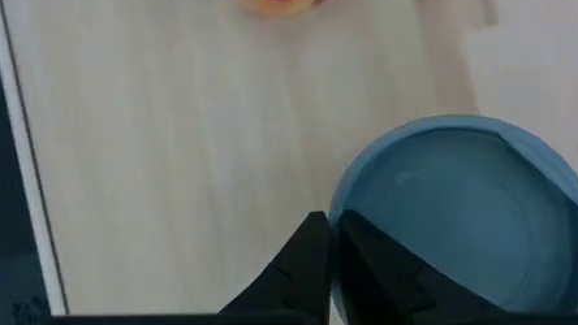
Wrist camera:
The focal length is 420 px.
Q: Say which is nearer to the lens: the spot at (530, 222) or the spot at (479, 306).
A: the spot at (479, 306)
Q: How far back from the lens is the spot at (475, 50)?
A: 217 mm
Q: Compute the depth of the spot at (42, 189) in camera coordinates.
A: 211 mm
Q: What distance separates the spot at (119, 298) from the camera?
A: 205 mm
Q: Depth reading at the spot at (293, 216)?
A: 190 mm
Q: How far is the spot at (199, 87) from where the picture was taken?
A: 196 mm
